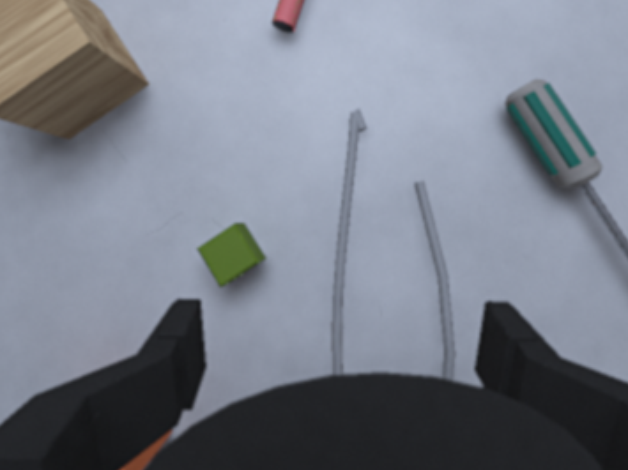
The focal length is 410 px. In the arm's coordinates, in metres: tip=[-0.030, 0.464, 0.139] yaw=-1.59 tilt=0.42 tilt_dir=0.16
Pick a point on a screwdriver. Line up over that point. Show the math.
Screwdriver: at (574, 165)
Where the gripper would land: (342, 286)
Error right in the picture ≈ 0.114 m
Error up in the picture ≈ 0.063 m
Picture right, in the arm's axes = (cos(yaw), sin(yaw)) = (cos(-1.59), sin(-1.59)) = (-0.019, -1.000)
Picture up, in the arm's axes = (-sin(yaw), cos(yaw)) = (1.000, -0.019)
Move = error right × picture right + error up × picture up = 0.114 × (-0.019, -1.000) + 0.063 × (1.000, -0.019) = (0.061, -0.115) m
Goal = tip + move = (-0.030, 0.464) + (0.061, -0.115) = (0.031, 0.349) m
Distance to move = √(0.061² + (-0.115)²) = 0.130 m
Already lined up (within 0.02 m)? 0.130 ≥ 0.02, so no
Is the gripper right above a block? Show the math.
Block: at (230, 253)
Where the gripper would land: (342, 286)
Error right in the picture ≈ -0.056 m
Error up in the picture ≈ 0.018 m
Picture right, in the arm's axes = (cos(yaw), sin(yaw)) = (cos(-1.59), sin(-1.59)) = (-0.019, -1.000)
Picture up, in the arm's axes = (-sin(yaw), cos(yaw)) = (1.000, -0.019)
Move = error right × picture right + error up × picture up = -0.056 × (-0.019, -1.000) + 0.018 × (1.000, -0.019) = (0.019, 0.056) m
Goal = tip + move = (-0.030, 0.464) + (0.019, 0.056) = (-0.011, 0.520) m
Distance to move = √(0.019² + 0.056²) = 0.059 m
Lined up (within 0.02 m)? 0.059 ≥ 0.02, so no
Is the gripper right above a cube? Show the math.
Cube: at (38, 48)
Where the gripper would land: (342, 286)
Error right in the picture ≈ -0.140 m
Error up in the picture ≈ 0.113 m
Picture right, in the arm's axes = (cos(yaw), sin(yaw)) = (cos(-1.59), sin(-1.59)) = (-0.019, -1.000)
Picture up, in the arm's axes = (-sin(yaw), cos(yaw)) = (1.000, -0.019)
Move = error right × picture right + error up × picture up = -0.140 × (-0.019, -1.000) + 0.113 × (1.000, -0.019) = (0.116, 0.138) m
Goal = tip + move = (-0.030, 0.464) + (0.116, 0.138) = (0.086, 0.602) m
Distance to move = √(0.116² + 0.138²) = 0.180 m
Lined up (within 0.02 m)? 0.180 ≥ 0.02, so no
